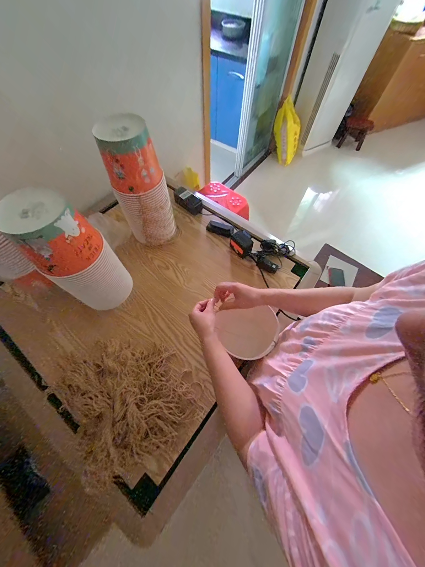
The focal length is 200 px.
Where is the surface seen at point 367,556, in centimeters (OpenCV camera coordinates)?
(11.1, 19.5, 14.4)

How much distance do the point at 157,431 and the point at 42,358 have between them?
39.3 cm

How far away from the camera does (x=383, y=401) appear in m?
0.203

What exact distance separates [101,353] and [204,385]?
0.999 ft

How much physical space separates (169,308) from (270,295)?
33.8 centimetres

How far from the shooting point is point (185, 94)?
1.097 metres

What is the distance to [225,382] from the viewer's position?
426 mm

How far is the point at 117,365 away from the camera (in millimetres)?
543

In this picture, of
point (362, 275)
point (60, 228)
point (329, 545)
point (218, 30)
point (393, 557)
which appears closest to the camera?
point (393, 557)

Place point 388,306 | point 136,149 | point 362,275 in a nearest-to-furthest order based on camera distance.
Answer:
point 388,306, point 136,149, point 362,275

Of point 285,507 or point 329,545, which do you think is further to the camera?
point 285,507

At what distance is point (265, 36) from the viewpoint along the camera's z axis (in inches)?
50.48

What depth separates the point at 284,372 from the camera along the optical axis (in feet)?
1.088

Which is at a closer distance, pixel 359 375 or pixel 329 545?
pixel 329 545

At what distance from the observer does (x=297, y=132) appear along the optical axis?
1.950 m

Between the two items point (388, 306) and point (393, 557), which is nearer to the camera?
point (393, 557)

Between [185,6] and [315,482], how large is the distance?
1.464 meters

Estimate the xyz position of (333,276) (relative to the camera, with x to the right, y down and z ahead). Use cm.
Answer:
(68.2, -3.9, 113.7)

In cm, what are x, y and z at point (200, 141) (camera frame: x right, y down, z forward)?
(-7.8, -90.5, 128.6)

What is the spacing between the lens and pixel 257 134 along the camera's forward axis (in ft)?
6.323

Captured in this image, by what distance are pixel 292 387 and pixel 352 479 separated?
120 mm

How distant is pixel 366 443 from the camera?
191mm

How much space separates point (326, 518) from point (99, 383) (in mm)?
515
